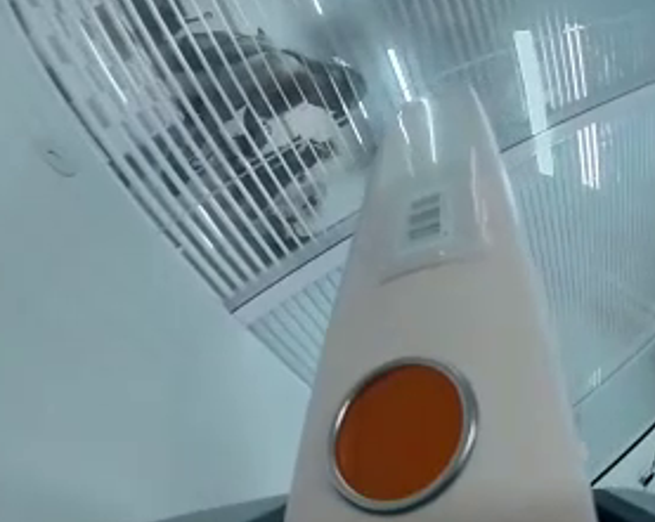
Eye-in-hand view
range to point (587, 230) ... 70.2 centimeters
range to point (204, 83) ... 47.0 centimeters
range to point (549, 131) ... 57.4 centimeters
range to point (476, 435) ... 7.3 centimeters
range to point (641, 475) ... 104.2 centimeters
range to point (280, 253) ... 58.9 centimeters
